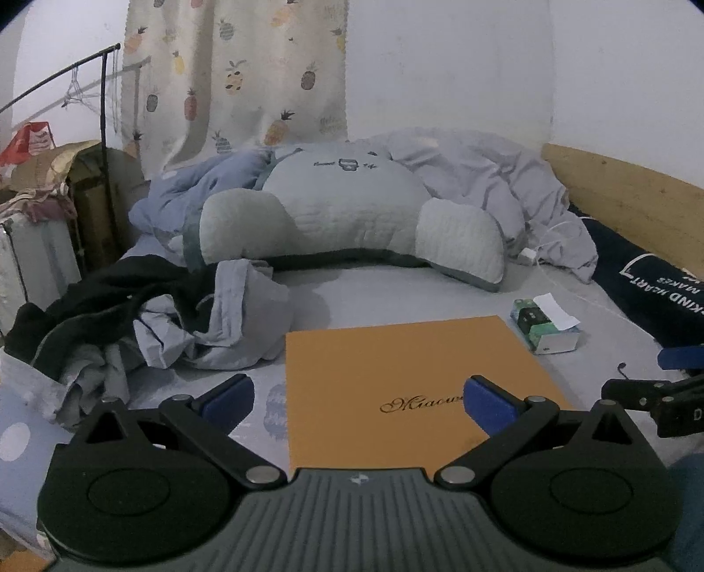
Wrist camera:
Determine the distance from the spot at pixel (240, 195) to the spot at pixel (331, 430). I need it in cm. That's roughly 50.4cm.
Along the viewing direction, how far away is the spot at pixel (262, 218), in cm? It's 61.6cm away.
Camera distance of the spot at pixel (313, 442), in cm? Depth: 25.1cm.
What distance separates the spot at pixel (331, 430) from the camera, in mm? The camera is 262mm from the spot at pixel (331, 430).
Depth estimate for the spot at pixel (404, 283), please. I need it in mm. Roughly 741mm from the viewpoint.
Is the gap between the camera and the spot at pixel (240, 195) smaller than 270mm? no
